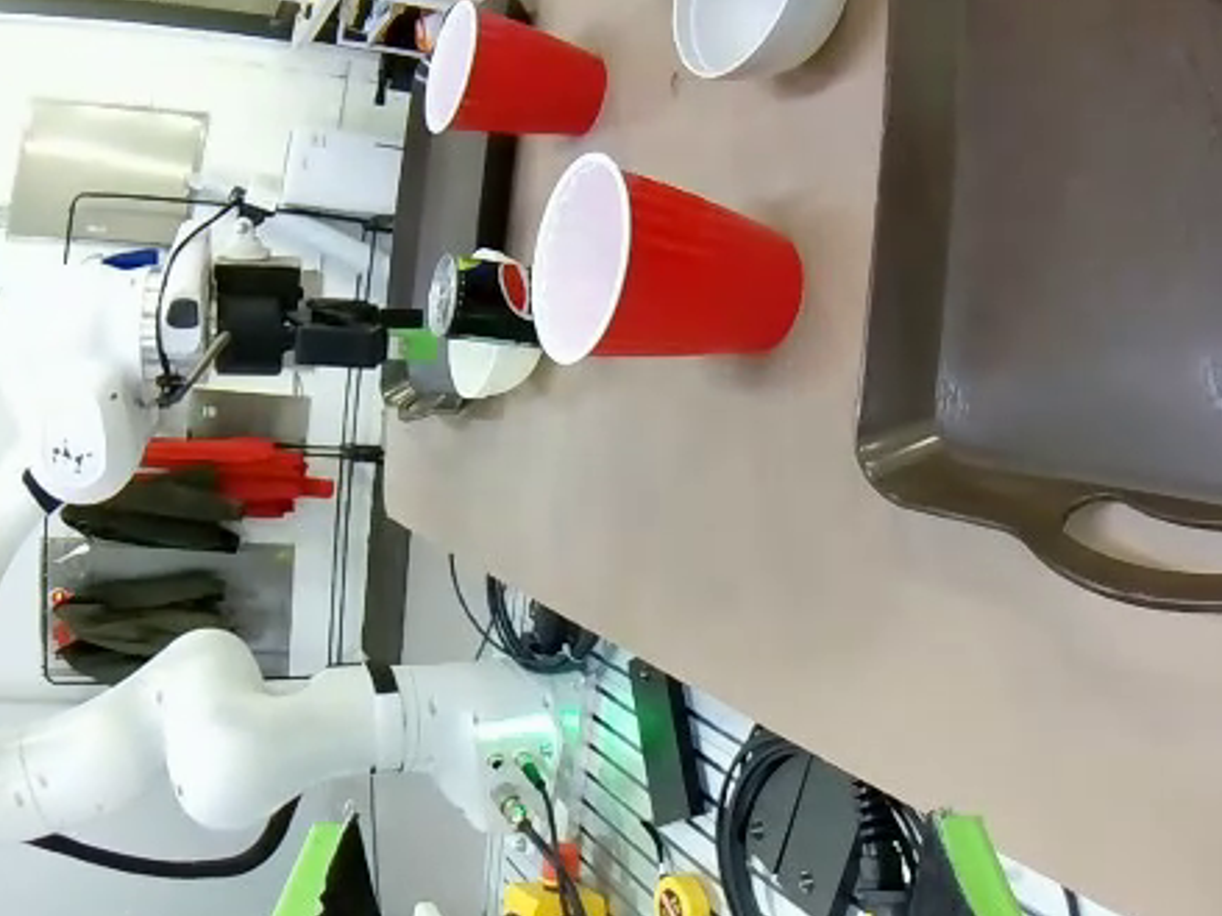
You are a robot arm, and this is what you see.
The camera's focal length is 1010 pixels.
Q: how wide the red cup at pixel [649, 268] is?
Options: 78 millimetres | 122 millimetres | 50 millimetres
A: 78 millimetres
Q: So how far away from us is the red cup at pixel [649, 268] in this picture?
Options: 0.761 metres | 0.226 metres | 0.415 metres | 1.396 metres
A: 0.415 metres
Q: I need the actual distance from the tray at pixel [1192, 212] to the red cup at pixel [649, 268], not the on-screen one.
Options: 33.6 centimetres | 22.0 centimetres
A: 22.0 centimetres
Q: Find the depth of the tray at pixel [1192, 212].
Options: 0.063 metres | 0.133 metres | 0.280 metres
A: 0.280 metres
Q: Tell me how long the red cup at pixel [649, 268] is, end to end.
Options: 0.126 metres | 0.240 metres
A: 0.126 metres
